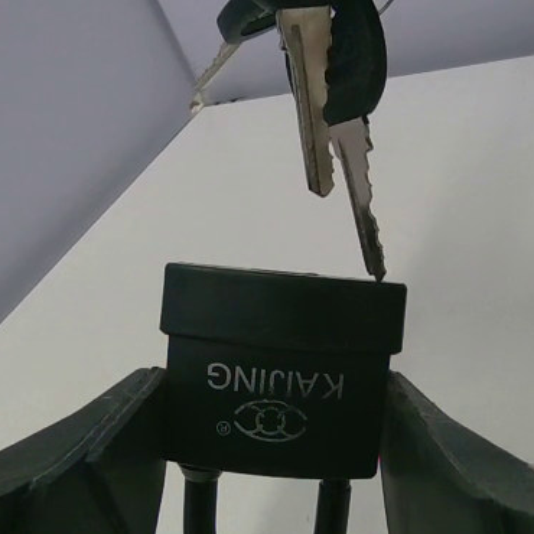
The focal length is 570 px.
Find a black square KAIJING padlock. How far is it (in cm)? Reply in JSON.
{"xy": [277, 355], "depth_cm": 12.8}
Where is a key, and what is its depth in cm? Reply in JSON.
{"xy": [358, 69], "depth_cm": 11.2}
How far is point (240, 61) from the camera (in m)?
0.760
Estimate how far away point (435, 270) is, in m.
0.381
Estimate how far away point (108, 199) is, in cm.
68.8
